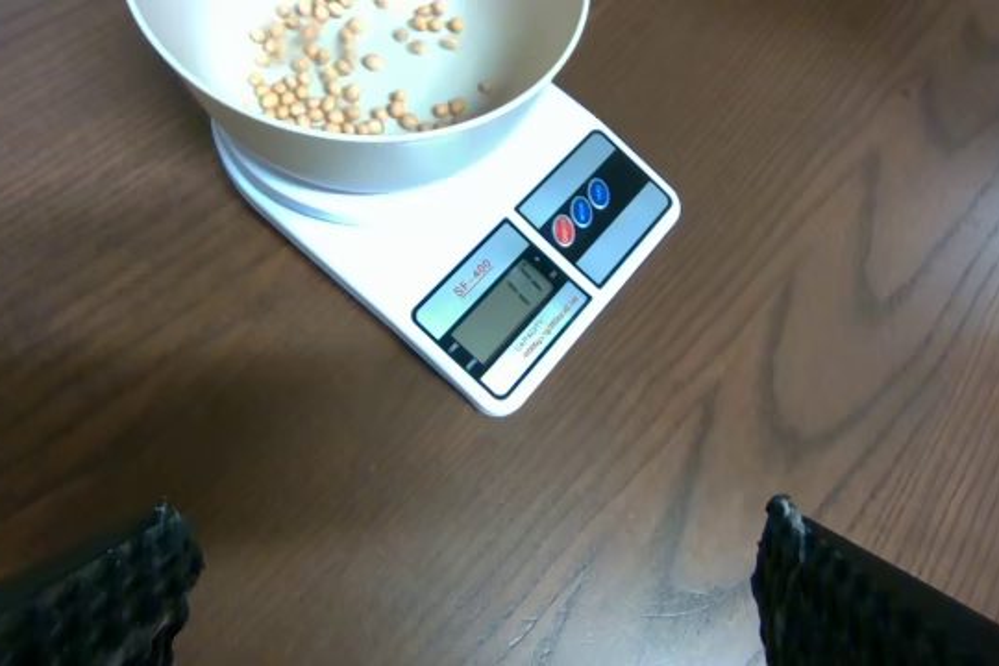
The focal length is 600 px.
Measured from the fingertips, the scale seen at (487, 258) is 19 centimeters away.
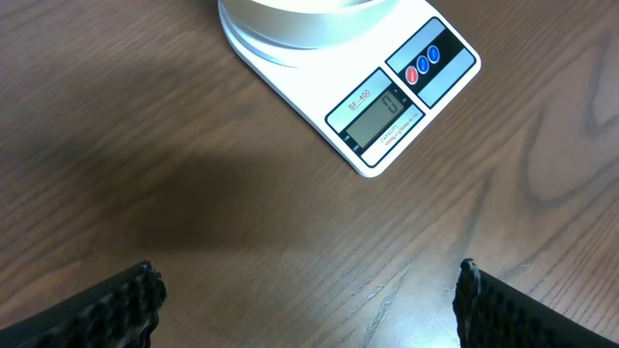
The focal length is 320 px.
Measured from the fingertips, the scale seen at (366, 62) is 21 centimeters away.
